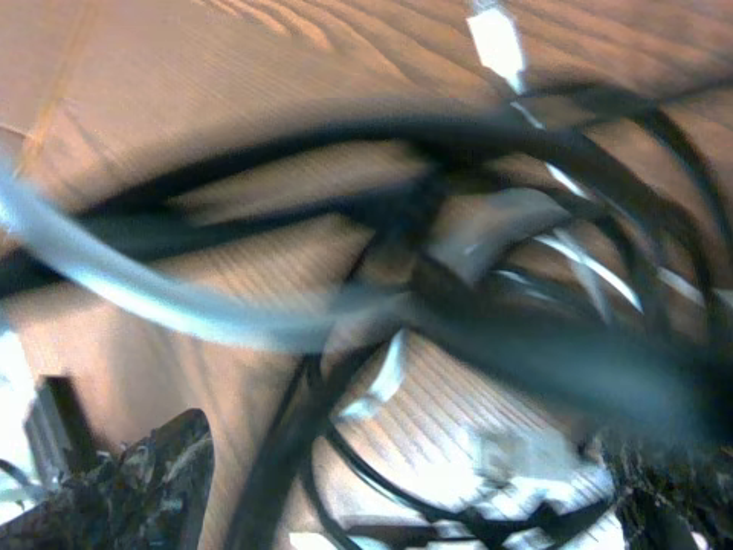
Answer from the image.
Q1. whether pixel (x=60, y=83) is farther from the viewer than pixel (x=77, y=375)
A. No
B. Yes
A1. B

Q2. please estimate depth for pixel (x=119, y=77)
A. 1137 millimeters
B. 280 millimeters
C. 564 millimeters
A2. C

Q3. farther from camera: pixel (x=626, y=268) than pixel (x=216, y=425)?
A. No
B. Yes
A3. A

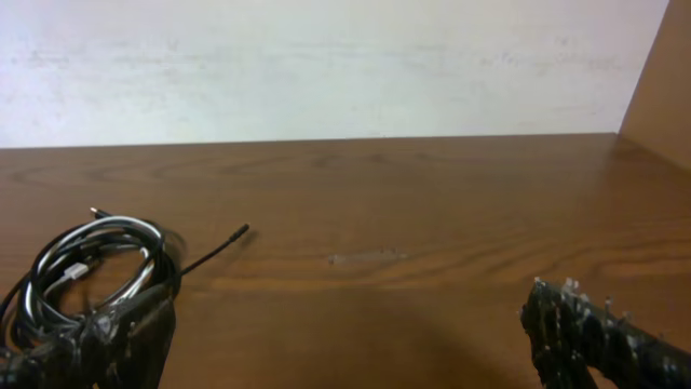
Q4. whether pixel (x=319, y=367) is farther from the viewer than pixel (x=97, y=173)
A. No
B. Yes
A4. A

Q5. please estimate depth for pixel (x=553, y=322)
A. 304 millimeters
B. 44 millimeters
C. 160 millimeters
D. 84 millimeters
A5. D

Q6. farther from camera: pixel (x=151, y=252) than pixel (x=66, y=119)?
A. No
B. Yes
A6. A

